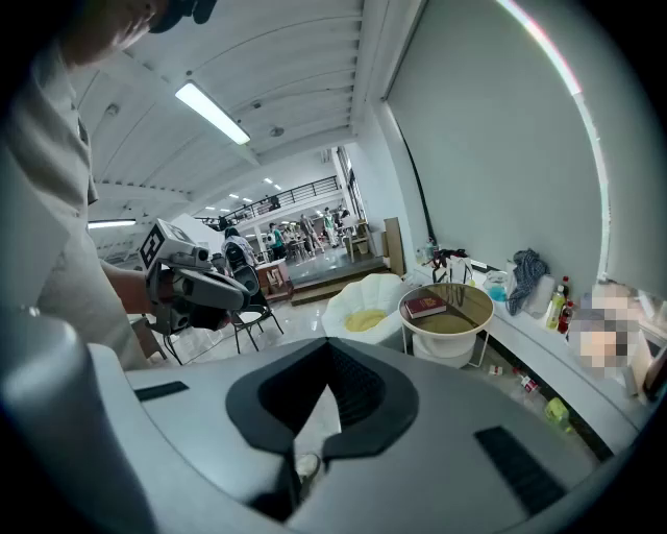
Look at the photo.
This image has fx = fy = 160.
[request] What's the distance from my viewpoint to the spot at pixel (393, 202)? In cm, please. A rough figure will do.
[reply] Depth: 212 cm.
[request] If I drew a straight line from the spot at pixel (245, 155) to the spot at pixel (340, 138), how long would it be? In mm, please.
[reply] Looks like 1790 mm.
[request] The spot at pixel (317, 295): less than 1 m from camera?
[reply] No.
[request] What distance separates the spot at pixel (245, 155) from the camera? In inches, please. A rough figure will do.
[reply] Estimated at 87 in.
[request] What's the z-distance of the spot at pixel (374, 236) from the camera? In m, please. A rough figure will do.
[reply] It's 3.20 m away.
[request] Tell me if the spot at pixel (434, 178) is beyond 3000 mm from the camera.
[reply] No.
